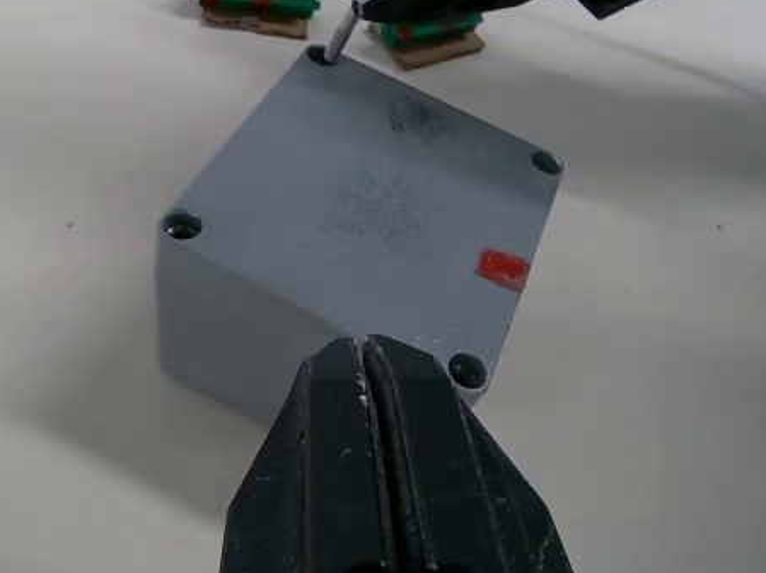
The lid has a width of 71 millimeters.
Seen from the camera, the lid lies at a depth of 151 millimeters.
